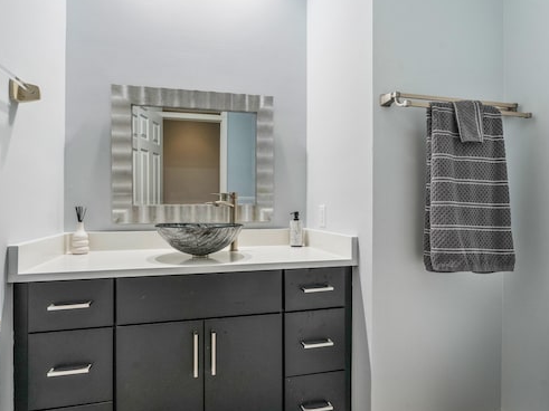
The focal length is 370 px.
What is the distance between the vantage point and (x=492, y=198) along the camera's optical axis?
1614mm

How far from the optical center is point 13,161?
4.26 ft

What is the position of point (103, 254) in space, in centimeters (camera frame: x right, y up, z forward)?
(-86, -24, 179)

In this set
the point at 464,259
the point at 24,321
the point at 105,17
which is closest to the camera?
the point at 24,321

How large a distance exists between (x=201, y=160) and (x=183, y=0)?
90 centimetres

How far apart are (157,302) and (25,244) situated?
54cm

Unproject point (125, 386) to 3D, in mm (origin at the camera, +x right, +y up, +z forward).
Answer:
(-576, -702, 1384)

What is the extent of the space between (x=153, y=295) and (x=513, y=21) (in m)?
1.99

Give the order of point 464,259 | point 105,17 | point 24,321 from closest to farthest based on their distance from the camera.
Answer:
point 24,321, point 464,259, point 105,17

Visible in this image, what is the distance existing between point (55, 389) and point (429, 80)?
196 centimetres

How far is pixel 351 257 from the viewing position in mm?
1674

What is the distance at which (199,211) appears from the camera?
6.75ft

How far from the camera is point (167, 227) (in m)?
1.60

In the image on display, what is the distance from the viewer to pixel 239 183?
212 cm

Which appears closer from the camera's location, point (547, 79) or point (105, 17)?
point (547, 79)

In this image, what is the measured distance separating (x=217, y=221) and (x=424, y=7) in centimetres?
144

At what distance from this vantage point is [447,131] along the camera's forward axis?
1542 millimetres

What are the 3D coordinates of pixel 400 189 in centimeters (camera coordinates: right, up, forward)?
(54, 7, 161)

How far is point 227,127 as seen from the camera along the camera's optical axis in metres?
2.11

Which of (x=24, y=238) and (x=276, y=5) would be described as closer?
(x=24, y=238)

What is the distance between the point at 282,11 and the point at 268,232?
52.3 inches

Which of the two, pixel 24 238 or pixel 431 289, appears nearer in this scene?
pixel 24 238

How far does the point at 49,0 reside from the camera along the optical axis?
1.64 metres
